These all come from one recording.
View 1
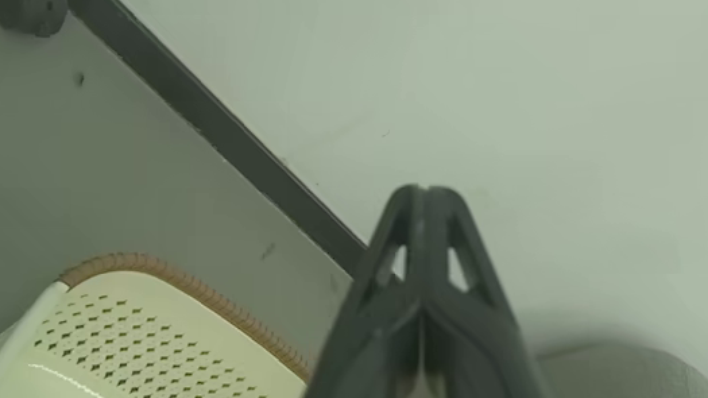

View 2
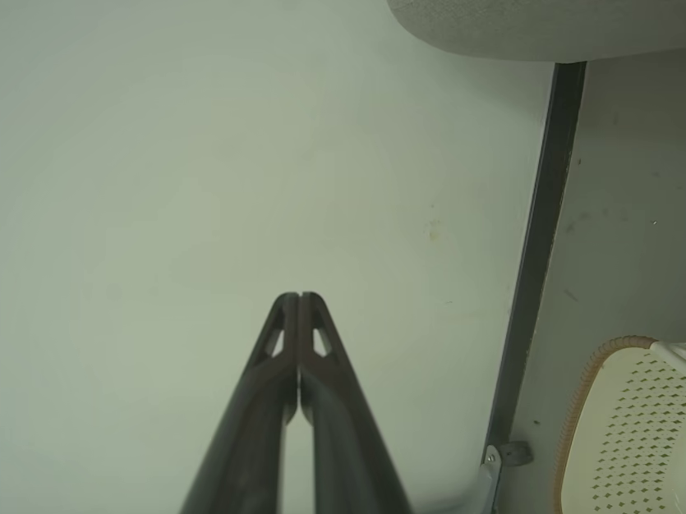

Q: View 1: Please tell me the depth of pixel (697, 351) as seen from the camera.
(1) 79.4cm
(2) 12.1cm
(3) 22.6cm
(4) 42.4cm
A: (1)
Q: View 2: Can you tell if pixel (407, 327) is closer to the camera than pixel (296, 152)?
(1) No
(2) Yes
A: (1)
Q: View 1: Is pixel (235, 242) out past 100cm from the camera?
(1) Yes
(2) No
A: (2)
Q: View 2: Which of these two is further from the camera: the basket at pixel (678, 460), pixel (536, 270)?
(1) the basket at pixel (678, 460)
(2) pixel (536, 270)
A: (2)
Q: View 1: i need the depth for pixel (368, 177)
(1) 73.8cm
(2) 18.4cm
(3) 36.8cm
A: (1)
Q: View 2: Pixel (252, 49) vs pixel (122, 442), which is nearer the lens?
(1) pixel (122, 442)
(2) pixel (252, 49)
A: (2)
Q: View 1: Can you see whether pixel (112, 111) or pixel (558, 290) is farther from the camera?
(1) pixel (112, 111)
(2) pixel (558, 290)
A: (2)
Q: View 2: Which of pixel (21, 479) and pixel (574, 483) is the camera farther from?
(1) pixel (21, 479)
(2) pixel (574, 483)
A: (1)
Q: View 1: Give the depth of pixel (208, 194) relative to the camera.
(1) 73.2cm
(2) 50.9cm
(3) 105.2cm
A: (1)
